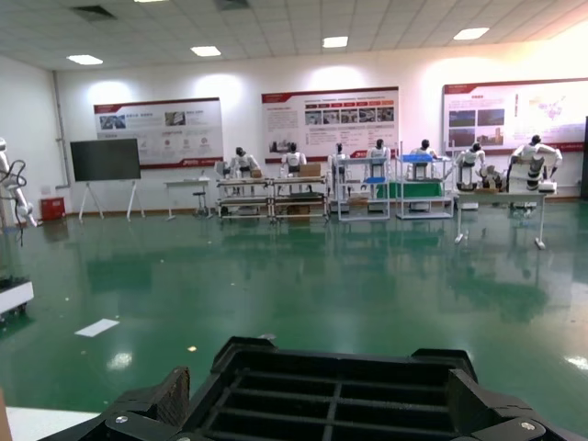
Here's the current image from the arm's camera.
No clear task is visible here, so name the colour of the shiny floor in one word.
Green

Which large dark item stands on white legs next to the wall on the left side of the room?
a black screen

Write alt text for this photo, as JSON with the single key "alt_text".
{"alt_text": "A wide room with a glossy green floor, a row of robots at tables and racks along the far wall, and a black slotted container in the foreground."}

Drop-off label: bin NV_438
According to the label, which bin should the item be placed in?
bin NV_438

Compute the depth of the black container at x=330, y=386 in camera coordinates.
about 0.48m

